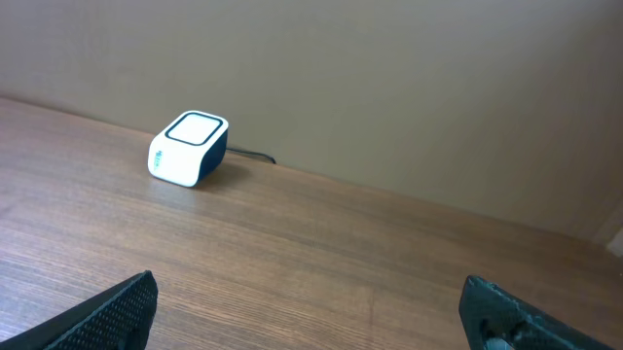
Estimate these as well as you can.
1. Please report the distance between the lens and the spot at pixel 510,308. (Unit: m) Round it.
0.07
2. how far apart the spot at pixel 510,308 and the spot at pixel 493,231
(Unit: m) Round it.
0.59
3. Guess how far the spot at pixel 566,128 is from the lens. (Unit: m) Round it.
0.55
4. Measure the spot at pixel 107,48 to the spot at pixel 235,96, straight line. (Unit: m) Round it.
0.26
